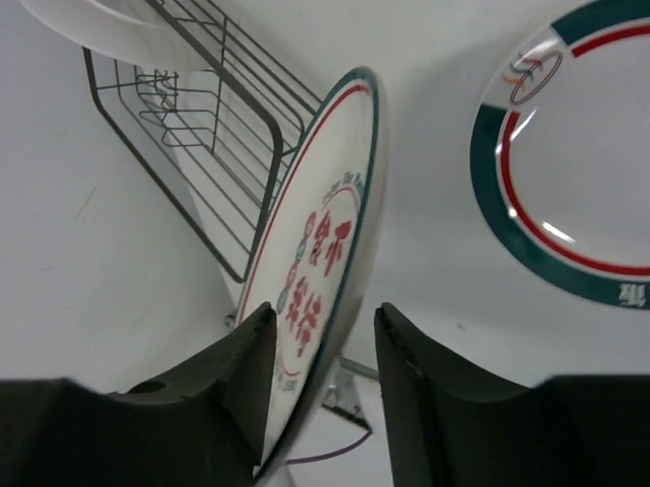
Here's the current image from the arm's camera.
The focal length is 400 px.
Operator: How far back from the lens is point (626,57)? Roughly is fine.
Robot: 23 centimetres
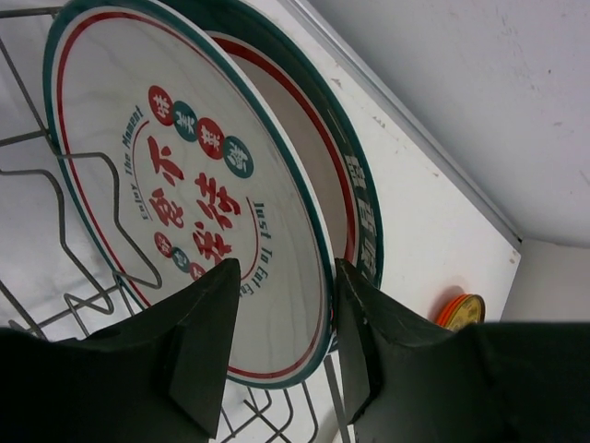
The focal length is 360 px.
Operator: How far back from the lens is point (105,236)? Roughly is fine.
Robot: 24 centimetres
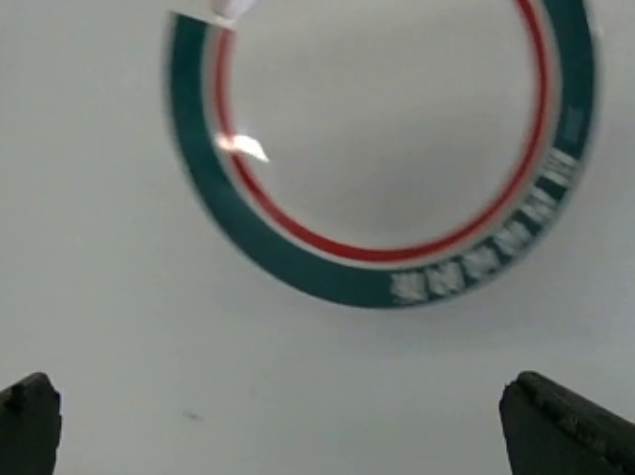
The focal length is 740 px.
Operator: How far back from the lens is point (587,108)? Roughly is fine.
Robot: 31 centimetres
